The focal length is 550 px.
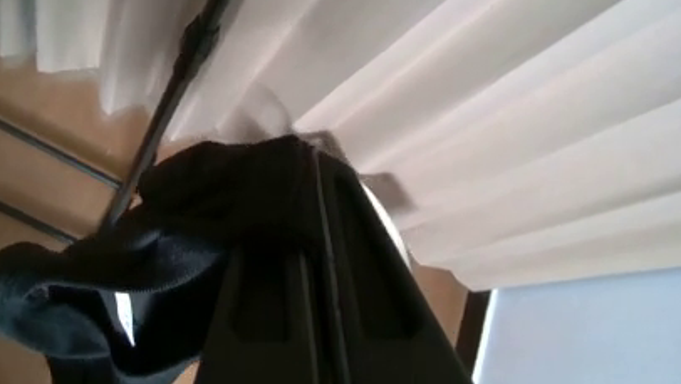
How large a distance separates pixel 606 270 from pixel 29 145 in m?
1.312

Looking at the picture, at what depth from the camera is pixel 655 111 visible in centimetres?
83.7

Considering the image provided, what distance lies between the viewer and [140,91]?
1.232 metres

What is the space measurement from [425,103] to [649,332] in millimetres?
649

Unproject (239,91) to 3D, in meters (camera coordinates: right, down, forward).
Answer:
(-0.222, -0.218, 1.176)

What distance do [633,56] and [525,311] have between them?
2.757ft

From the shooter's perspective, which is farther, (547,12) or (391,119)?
(391,119)

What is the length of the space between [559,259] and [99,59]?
3.771 ft

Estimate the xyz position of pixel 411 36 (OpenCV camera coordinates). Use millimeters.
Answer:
(101, -229, 828)

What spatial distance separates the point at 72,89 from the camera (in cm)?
126.2

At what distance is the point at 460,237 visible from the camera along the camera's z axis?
1.394m

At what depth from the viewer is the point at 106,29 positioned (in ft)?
3.548

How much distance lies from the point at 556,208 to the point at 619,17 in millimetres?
500

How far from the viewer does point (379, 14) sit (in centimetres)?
82.3

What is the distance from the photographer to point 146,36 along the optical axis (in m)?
1.022

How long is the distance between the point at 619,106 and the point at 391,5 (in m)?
0.359

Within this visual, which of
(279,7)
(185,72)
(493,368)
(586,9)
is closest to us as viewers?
(185,72)

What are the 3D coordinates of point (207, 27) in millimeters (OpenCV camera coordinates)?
(-123, -151, 493)

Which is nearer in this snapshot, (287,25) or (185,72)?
(185,72)

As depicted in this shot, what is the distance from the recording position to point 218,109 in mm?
1232

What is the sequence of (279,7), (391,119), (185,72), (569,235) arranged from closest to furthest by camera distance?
(185,72), (279,7), (391,119), (569,235)

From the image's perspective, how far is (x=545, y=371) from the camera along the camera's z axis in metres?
1.310
